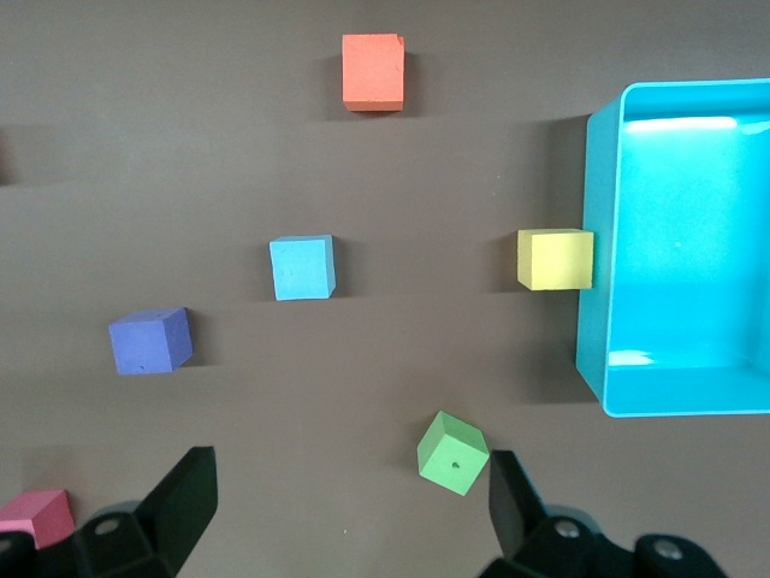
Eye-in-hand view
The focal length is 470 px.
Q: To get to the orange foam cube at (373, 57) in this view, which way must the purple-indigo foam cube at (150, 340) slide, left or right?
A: right
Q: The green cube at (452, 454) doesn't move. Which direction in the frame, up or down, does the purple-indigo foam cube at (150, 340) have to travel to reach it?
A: down
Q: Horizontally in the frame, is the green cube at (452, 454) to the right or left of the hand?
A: right
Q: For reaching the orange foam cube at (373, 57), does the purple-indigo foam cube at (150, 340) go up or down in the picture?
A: up
